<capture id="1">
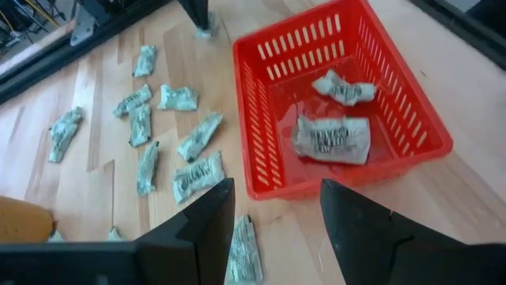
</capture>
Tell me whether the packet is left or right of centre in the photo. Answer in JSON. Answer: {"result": "right"}
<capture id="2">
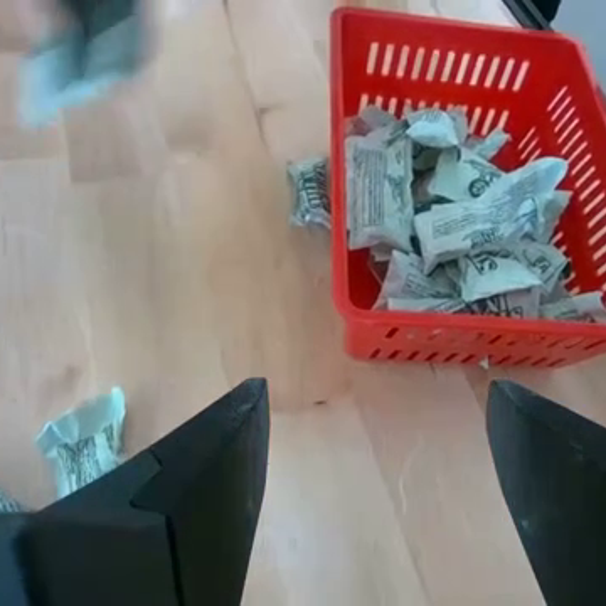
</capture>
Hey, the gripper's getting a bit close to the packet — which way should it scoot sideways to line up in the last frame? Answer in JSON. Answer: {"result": "left"}
